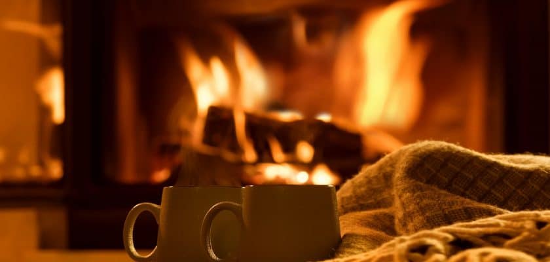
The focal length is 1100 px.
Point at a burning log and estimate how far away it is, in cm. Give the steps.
Location: (287, 139)
Opposite edges: (205, 125), (362, 152)
Span in the image = √((362 − 205)² + (152 − 125)²) = 159 px
True span ≈ 27.8 cm
Distance = focal length × true span ÷ span in the image = 1100 × 27.8 ÷ 159 = 192.3 cm
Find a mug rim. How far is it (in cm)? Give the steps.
Location: (288, 186)
Opposite edges: (242, 187), (334, 185)
Span in the image = √((334 − 242)² + (187 − 185)²) = 92 px
True span ≈ 8.8 cm
Distance = focal length × true span ÷ span in the image = 1100 × 8.8 ÷ 92 = 105.2 cm
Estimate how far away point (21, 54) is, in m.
1.994
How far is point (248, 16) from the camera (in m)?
1.942
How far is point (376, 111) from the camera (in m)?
1.931
